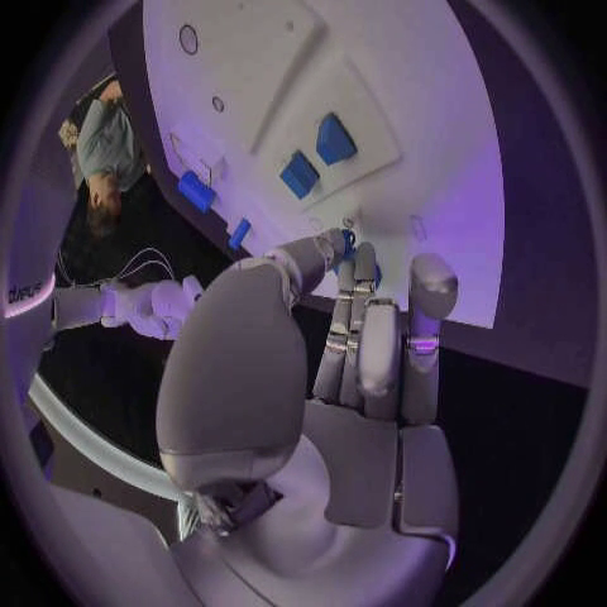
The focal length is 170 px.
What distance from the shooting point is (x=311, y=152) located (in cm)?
9.9

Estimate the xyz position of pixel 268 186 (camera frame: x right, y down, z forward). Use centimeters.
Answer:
(-4.0, -10.2, 16.6)

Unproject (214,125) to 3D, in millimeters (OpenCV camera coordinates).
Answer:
(-88, -137, 117)

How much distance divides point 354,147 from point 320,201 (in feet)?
0.238

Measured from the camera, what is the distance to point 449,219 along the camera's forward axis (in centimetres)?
8.7

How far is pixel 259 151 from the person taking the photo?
0.129 metres

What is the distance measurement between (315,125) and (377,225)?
0.084 m

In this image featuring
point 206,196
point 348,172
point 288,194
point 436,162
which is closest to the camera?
point 436,162

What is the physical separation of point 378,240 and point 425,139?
0.300 ft

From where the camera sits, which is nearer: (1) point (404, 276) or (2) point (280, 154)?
(2) point (280, 154)

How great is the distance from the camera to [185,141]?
131mm

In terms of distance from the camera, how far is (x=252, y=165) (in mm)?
150

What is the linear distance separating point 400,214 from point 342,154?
6.2 centimetres

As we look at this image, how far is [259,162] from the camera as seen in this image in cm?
14.1

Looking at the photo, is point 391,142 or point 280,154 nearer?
point 391,142

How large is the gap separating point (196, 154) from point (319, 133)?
0.159 metres

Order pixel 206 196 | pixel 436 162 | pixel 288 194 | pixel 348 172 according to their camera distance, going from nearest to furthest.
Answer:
pixel 436 162, pixel 348 172, pixel 288 194, pixel 206 196

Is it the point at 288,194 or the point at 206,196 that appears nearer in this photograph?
the point at 288,194

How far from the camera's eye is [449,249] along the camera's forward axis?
10.4 centimetres

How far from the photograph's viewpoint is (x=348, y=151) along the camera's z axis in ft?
0.264

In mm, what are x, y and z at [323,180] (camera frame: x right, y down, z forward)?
(13, -73, 114)

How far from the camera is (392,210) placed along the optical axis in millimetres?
115

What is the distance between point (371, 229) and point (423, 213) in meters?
0.052
